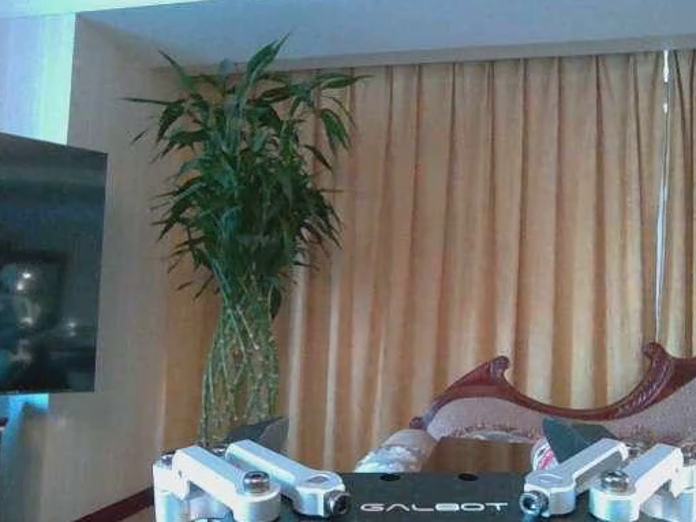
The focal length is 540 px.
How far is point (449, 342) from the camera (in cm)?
264.5
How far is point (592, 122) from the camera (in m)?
2.569
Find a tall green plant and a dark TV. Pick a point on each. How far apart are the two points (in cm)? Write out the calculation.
Tall green plant: at (243, 200), depth ≈ 203.3 cm
Dark TV: at (27, 198), depth ≈ 195.4 cm
Gap in the image plane ≈ 77.6 cm
Depth gap = 203.3 - 195.4 = 7.9 cm
Distance = √(gap in the image plane² + depth gap²) = √(77.6² + 7.9²) = 78.0 cm
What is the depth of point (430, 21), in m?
2.258
